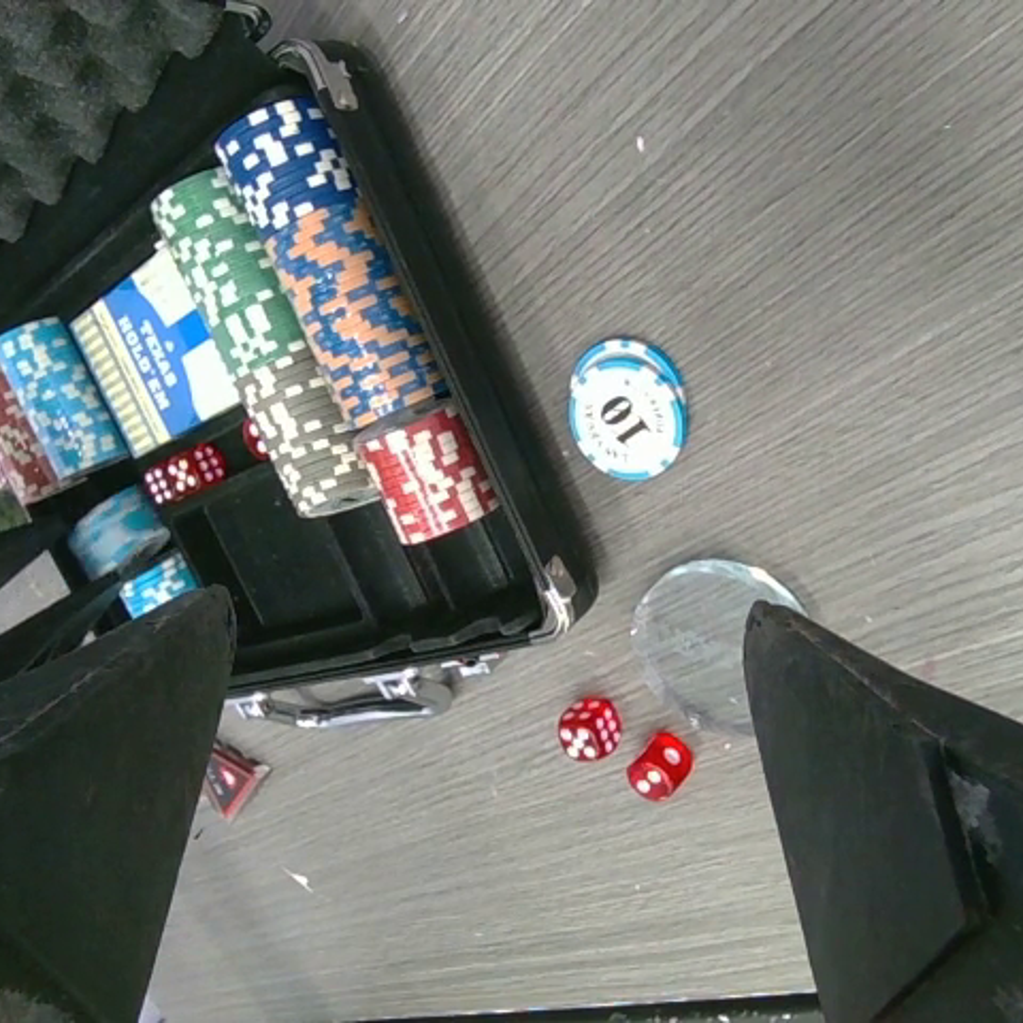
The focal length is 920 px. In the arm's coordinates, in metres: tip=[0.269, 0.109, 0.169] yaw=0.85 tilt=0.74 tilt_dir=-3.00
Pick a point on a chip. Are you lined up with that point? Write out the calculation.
Chip: at (629, 414)
Where the gripper would land if lowered vertically: (798, 385)
Offset right in the picture ~ -0.051 m
Offset up in the picture ~ -0.017 m
Picture right, in the arm's axes = (cos(yaw), sin(yaw)) = (cos(0.85), sin(0.85)) = (0.660, 0.751)
Picture up, in the arm's axes = (-sin(yaw), cos(yaw)) = (-0.751, 0.660)
Move = offset right * picture right + offset up * picture up = -0.051 * (0.660, 0.751) + (-0.017) * (-0.751, 0.660) = (-0.021, -0.050) m
Goal = tip + move = (0.269, 0.109) + (-0.021, -0.050) = (0.248, 0.059) m
Length of the move = sqrt((-0.021)**2 + (-0.050)**2) = 0.054 m
Lined up (within 0.02 m)? 0.054 >= 0.02, so no
